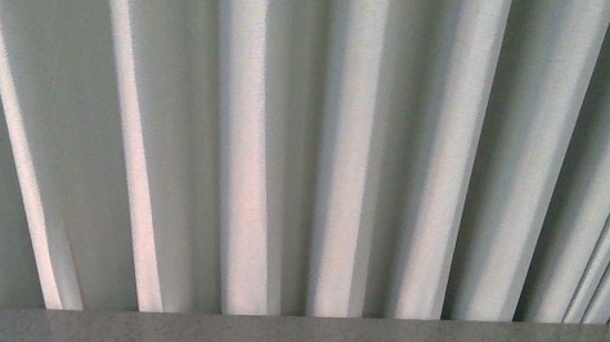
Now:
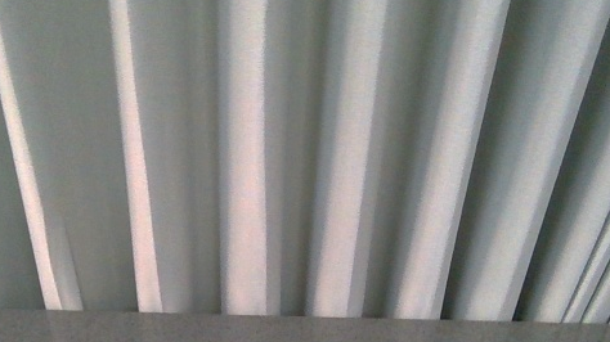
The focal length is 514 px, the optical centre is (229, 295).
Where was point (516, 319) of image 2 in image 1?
[517, 320]
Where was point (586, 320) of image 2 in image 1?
[586, 321]
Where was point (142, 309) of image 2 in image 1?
[142, 308]
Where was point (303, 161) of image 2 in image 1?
[303, 161]
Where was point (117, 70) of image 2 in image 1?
[119, 69]
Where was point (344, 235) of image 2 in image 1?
[344, 236]
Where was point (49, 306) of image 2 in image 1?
[49, 306]
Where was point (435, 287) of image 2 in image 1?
[435, 287]
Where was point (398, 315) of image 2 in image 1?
[398, 316]
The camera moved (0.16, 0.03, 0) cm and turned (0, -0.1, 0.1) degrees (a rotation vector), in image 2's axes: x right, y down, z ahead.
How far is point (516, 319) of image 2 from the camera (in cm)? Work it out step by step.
Match in image 1: (517, 320)
Lens distortion: small
Corrected for the turn = (517, 320) rotated by (0, 0.1, -0.1) degrees = (518, 320)
Parallax in x = 518 - 516 = 2 px, too small to triangulate
Depth ~ 66.7 cm
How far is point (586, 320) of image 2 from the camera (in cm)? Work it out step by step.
Match in image 1: (586, 321)
Lens distortion: small
Corrected for the turn = (586, 321) rotated by (0, 0.1, -0.1) degrees = (587, 320)
Parallax in x = 587 - 586 = 1 px, too small to triangulate
Depth ~ 64.3 cm
